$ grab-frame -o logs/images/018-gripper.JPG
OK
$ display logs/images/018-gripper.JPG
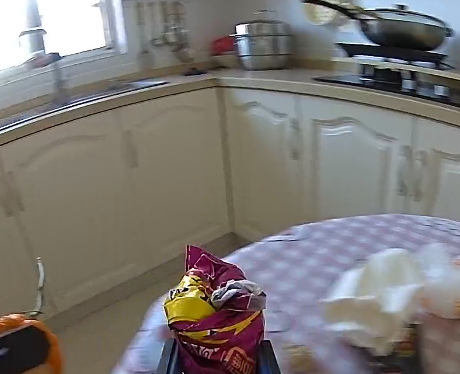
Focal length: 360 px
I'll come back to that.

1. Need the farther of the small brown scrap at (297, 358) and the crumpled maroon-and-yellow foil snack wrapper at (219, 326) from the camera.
I think the small brown scrap.
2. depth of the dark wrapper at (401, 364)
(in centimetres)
20.4cm.
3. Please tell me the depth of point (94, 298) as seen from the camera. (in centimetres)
Point (94, 298) sits about 129.3cm away.
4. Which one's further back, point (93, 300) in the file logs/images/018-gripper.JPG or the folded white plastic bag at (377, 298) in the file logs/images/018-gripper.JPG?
Point (93, 300) in the file logs/images/018-gripper.JPG is the farther one.
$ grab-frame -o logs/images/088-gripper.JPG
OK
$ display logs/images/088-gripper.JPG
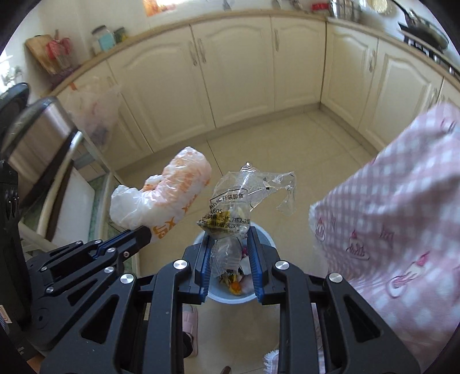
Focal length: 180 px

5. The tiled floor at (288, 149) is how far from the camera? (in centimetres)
Roughly 100.9cm.
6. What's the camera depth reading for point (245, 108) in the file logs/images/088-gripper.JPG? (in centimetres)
Somewhere near 103.8cm.
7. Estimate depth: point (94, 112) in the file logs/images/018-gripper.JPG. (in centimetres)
112.6cm.
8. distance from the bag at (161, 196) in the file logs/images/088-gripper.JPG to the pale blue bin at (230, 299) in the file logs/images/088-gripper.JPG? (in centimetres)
Estimated: 38.2cm.
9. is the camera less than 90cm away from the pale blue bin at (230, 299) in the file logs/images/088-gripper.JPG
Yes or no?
yes
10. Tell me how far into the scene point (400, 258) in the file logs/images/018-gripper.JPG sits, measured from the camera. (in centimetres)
It's about 27.0cm away.
